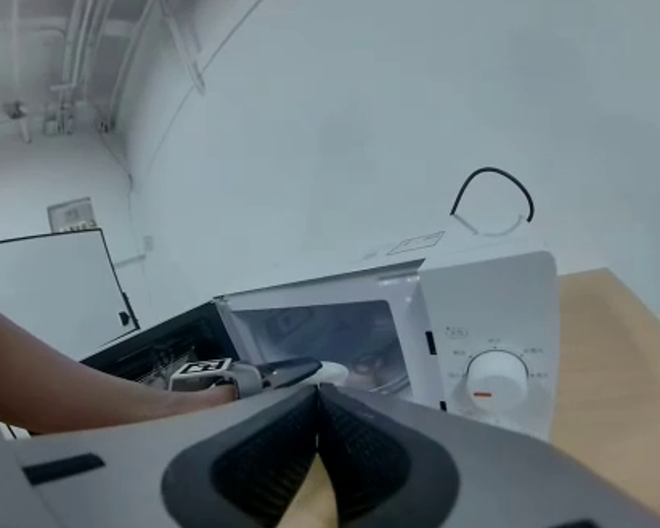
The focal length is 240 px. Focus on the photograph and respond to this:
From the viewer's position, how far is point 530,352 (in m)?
0.12

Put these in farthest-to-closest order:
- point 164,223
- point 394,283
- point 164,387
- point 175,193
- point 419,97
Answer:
point 164,223 > point 175,193 > point 419,97 > point 164,387 > point 394,283

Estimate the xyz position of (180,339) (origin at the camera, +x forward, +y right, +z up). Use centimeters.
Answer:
(31.4, -22.0, -11.3)

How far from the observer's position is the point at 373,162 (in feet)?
2.32

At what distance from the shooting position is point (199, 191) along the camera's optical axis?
1.27 metres

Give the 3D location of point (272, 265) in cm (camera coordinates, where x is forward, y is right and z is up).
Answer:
(111.4, -27.1, -0.8)

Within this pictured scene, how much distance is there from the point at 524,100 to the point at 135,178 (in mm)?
2796

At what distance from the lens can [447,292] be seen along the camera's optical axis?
0.444ft

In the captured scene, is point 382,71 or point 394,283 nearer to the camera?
point 394,283

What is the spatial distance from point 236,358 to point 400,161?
652mm

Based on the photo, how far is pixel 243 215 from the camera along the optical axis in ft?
3.66

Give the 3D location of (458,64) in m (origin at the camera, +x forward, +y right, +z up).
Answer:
(0.485, 0.340, 0.518)

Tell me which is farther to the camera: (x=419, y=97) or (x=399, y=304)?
(x=419, y=97)

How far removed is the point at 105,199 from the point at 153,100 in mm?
1200

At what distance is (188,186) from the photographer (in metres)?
1.33

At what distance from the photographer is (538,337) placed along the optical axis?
110mm

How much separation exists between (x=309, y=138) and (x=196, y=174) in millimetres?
831

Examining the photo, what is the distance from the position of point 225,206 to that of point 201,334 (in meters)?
0.99

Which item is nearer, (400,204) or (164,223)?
(400,204)

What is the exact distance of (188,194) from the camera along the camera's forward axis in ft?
4.45

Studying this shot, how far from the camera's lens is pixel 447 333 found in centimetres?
14.3

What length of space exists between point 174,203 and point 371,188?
1469 mm

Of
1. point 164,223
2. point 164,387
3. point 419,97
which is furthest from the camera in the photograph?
point 164,223
